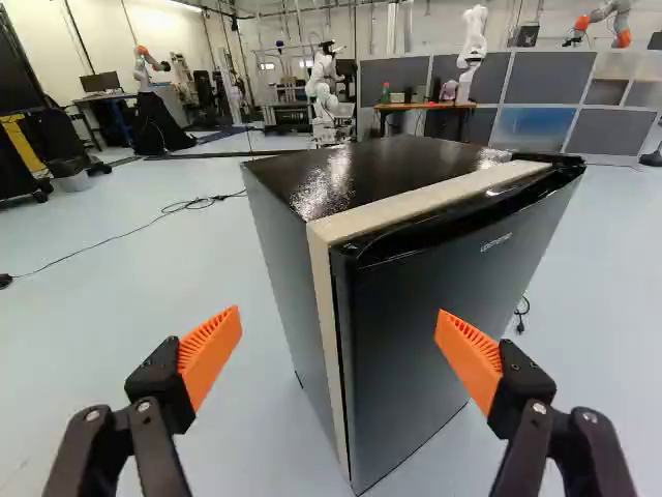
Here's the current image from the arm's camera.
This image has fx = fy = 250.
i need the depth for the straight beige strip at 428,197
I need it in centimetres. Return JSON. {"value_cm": 31.5}
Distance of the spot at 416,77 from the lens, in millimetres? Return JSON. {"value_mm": 2850}
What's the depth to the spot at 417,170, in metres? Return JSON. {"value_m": 0.410}
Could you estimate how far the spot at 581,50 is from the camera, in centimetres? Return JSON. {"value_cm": 254.1}
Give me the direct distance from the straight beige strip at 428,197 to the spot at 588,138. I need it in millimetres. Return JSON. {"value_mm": 4199}
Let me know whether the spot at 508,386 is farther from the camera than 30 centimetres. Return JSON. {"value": false}
